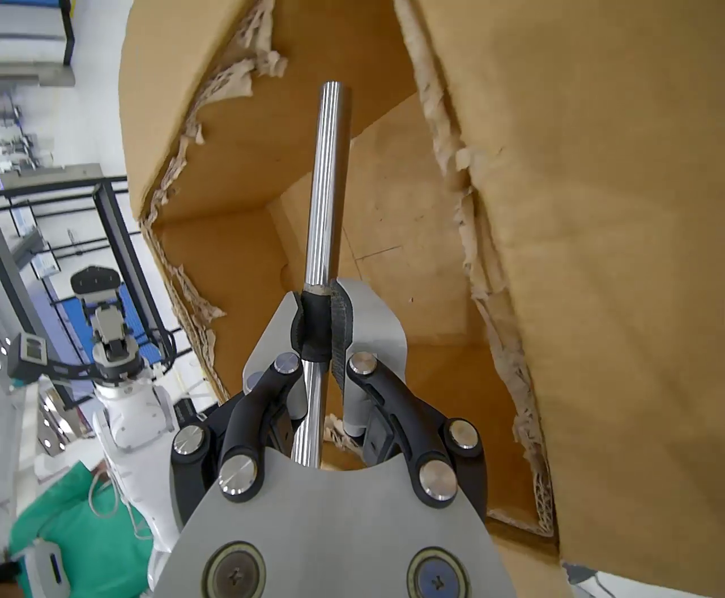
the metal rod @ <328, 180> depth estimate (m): 0.118
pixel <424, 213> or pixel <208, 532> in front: pixel <208, 532>
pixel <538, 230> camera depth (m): 0.061
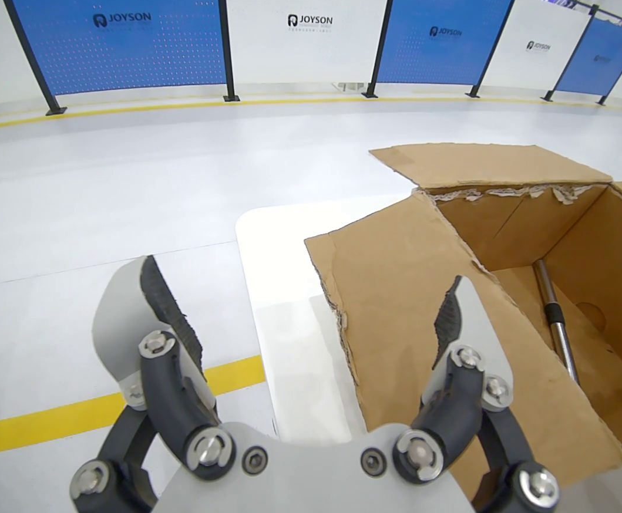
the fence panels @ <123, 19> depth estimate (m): 1.927
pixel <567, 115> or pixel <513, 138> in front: pixel <513, 138>
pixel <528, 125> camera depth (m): 3.025
